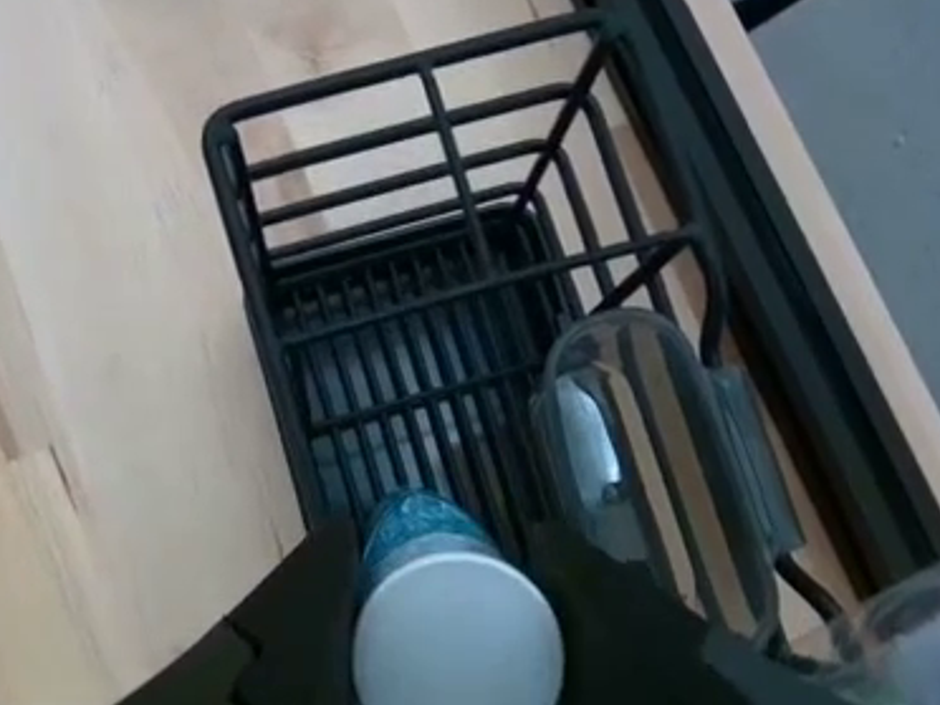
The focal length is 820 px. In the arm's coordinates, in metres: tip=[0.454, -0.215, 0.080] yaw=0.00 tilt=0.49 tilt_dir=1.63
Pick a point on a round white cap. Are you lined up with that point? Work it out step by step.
Round white cap: pixel (458, 658)
Going straight down, the gripper lands at: (443, 554)
Error right in the picture ~ -0.001 m
Error up in the picture ~ -0.009 m
Picture right, in the arm's axes = (cos(yaw), sin(yaw)) = (cos(0.00), sin(0.00)) = (1.000, 0.000)
Picture up, in the arm's axes = (-sin(yaw), cos(yaw)) = (0.000, 1.000)
Move = error right * picture right + error up * picture up = -0.001 * (1.000, 0.000) + (-0.009) * (0.000, 1.000) = (-0.001, -0.009) m
Goal = tip + move = (0.454, -0.215) + (-0.001, -0.009) = (0.453, -0.224) m
Length of the move = sqrt((-0.001)**2 + (-0.009)**2) = 0.009 m
Lined up (within 0.02 m)? 0.009 < 0.02, so yes
